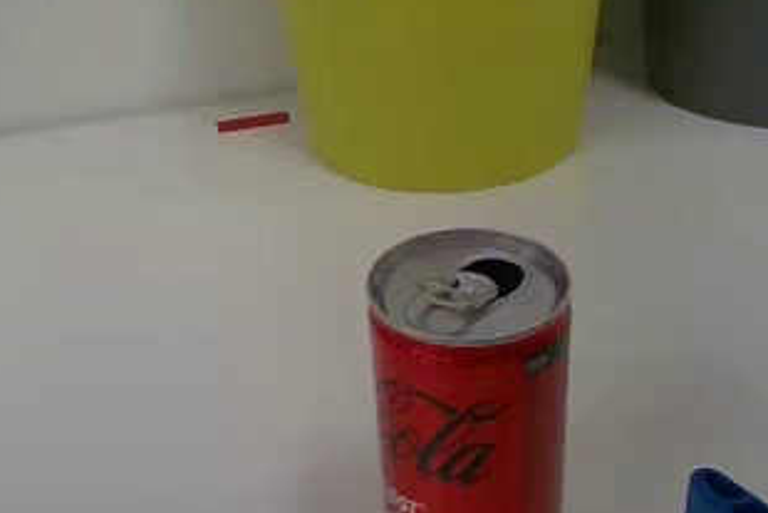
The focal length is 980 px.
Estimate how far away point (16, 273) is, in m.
0.49
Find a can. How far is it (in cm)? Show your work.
Pixel: (466, 420)
Edge pixels: (377, 423), (566, 423)
Size in the image = 566 - 377 = 189 px
Real size ≈ 5.0 cm
Depth = focal length * real size / size in the image = 980 * 5.0 / 189 = 25.9 cm
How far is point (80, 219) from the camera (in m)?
0.53
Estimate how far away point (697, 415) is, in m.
0.35
